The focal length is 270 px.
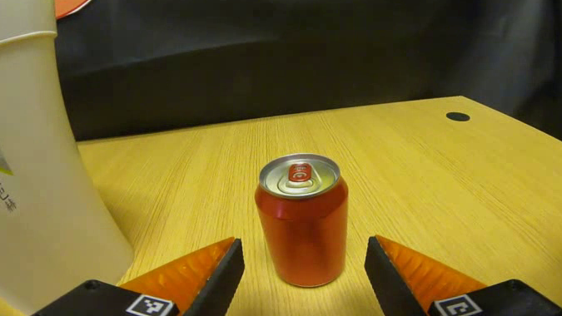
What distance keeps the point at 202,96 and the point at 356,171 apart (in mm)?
323

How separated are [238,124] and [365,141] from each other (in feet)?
0.811

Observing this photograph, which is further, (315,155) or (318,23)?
(318,23)

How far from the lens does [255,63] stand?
1.450 feet

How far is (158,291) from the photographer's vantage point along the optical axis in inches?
3.54

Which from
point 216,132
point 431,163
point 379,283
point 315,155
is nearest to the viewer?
point 379,283

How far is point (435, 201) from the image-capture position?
241 millimetres

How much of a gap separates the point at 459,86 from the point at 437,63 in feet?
0.344

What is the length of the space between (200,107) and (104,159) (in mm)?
219

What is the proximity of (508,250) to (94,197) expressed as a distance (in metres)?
0.352

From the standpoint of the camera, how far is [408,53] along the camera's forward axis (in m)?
0.451

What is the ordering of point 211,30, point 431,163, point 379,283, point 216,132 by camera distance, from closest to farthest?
point 379,283
point 431,163
point 211,30
point 216,132

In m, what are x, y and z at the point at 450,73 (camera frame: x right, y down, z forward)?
(0.383, -0.215, 0.490)

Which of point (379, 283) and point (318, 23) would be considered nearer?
point (379, 283)

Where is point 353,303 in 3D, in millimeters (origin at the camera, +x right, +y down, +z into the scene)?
(48, 122, 162)

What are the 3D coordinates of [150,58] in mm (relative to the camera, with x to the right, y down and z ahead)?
(-236, -190, 399)

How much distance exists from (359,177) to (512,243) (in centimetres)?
19.4

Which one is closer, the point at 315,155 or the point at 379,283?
the point at 379,283

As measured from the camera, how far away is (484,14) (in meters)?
0.402

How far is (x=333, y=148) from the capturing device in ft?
1.236

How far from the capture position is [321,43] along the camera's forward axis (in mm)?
432

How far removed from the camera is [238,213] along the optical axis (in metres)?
0.277

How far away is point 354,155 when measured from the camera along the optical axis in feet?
1.153
